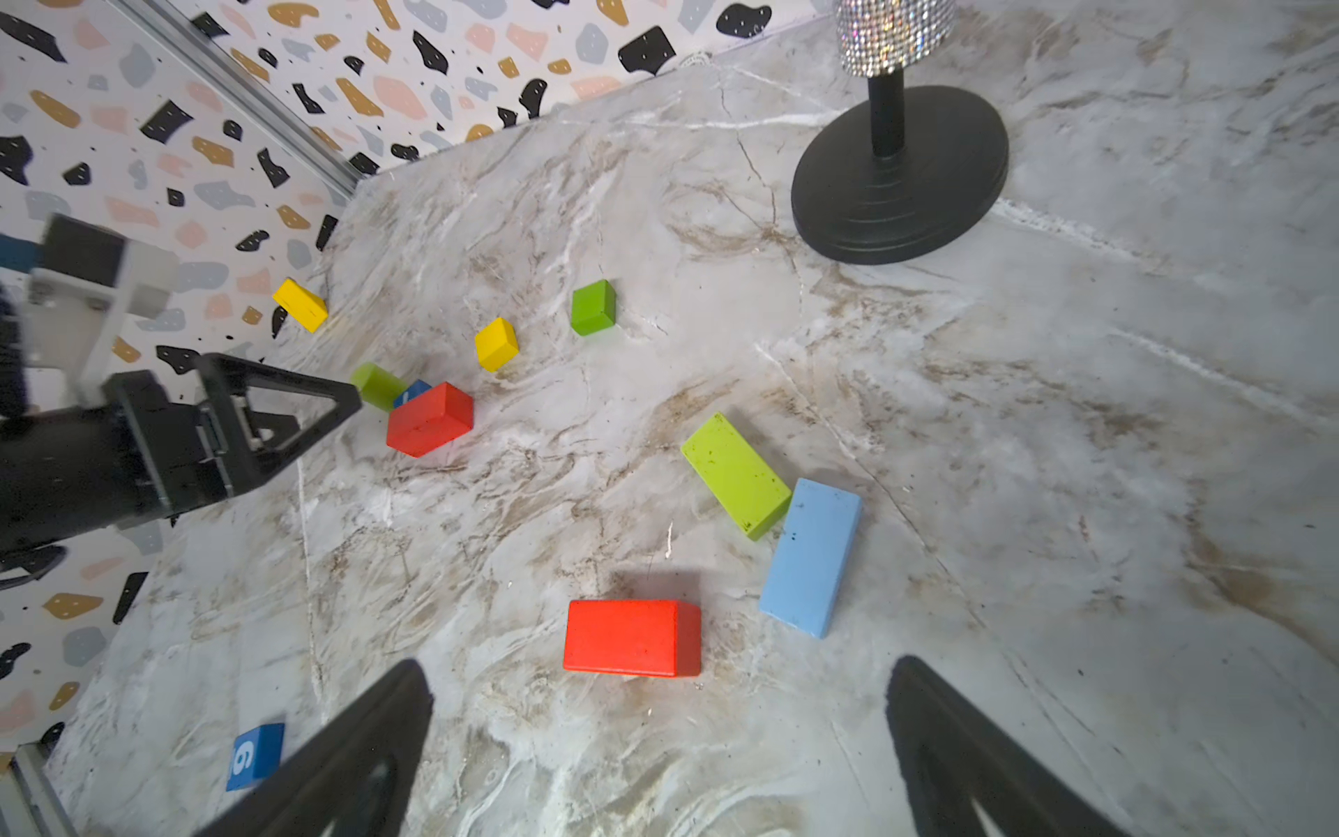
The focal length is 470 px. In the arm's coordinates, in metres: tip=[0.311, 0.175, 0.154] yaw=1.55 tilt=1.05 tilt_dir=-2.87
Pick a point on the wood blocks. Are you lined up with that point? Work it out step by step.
Wood blocks: at (632, 636)
Spot straight below the gripper: (799, 689)
Offset right in the image ≈ -0.065 m
Offset up in the image ≈ 0.020 m
Image right, in the arm's axes = (cos(yaw), sin(yaw)) = (cos(1.55), sin(1.55)) = (0.021, 1.000)
Image up, in the arm's axes = (-sin(yaw), cos(yaw)) = (-1.000, 0.021)
Move = offset right * image right + offset up * image up = -0.065 * (0.021, 1.000) + 0.020 * (-1.000, 0.021) = (-0.021, -0.065) m
Target = tip + move = (0.311, 0.175) + (-0.021, -0.065) = (0.290, 0.110) m
Length of the move = sqrt((-0.021)^2 + (-0.065)^2) = 0.068 m
Lined up (within 0.02 m)? 0.068 >= 0.02, so no
